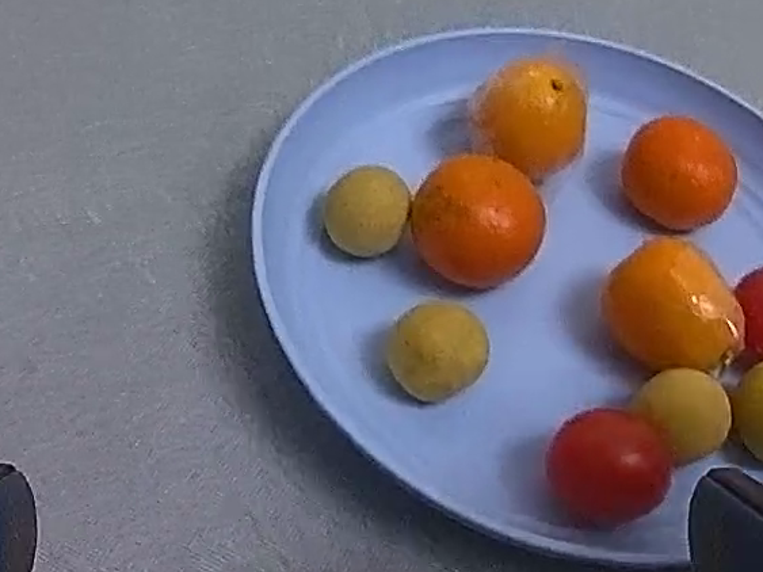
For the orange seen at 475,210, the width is 3.7cm.
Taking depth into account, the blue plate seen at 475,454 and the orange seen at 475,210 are 6.7cm apart.
